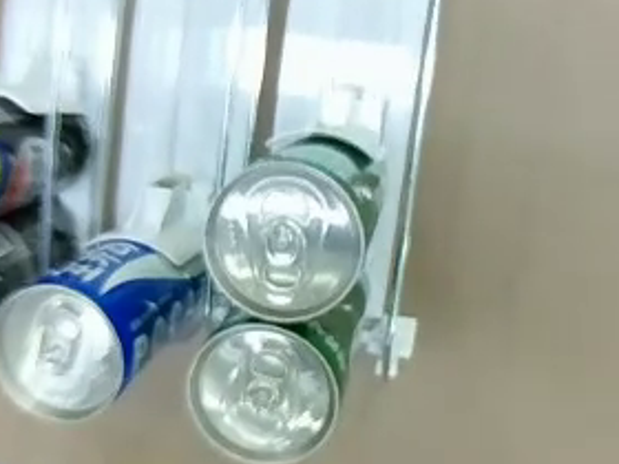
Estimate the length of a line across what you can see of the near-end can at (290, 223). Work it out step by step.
Actual size ≈ 4.9 cm
Opposite edges: (216, 201), (366, 247)
Apparent size = √((366 - 216)² + (247 - 201)²) = 157 px
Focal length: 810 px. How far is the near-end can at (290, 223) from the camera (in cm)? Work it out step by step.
Distance = focal length × actual size / apparent size = 810 × 4.9 / 157 = 25.3 cm
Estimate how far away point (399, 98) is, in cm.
36.9
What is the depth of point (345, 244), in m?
0.248
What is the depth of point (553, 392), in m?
0.400
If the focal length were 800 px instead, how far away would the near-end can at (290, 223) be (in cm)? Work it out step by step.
Distance = focal length × actual size / apparent size = 800 × 4.9 / 157 = 25.0 cm
